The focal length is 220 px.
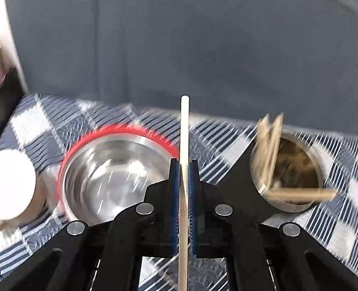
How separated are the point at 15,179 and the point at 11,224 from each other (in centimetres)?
9.0

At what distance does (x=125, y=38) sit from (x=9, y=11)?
22.2cm

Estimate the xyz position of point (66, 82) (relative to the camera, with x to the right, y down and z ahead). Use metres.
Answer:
(-0.215, -0.112, 0.368)

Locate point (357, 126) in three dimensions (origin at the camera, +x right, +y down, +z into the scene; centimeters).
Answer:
(49.7, -3.1, 46.7)

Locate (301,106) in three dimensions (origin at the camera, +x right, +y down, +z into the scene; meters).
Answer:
(0.258, -0.074, 0.407)

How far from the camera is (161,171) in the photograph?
0.324 m

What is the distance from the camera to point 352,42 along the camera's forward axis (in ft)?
0.864

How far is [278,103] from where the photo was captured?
0.401 meters

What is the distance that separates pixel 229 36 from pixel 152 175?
23.4cm

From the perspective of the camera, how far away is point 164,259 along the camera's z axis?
28.8 cm

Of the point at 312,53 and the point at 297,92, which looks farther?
the point at 297,92

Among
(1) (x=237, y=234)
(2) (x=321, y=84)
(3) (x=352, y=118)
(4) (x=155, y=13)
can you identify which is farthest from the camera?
(3) (x=352, y=118)

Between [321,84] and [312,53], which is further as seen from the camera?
[321,84]

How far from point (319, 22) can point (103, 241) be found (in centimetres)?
36.7

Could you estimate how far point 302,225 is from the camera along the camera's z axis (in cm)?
35.1

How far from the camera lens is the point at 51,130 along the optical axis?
358 millimetres

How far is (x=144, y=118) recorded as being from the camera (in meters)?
0.414

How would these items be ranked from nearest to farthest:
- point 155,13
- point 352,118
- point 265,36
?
point 155,13
point 265,36
point 352,118

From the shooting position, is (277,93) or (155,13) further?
(277,93)

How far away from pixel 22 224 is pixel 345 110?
678 millimetres

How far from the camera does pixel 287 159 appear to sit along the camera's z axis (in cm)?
25.9

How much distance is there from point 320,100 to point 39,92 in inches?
23.45

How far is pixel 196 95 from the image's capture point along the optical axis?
0.391 metres
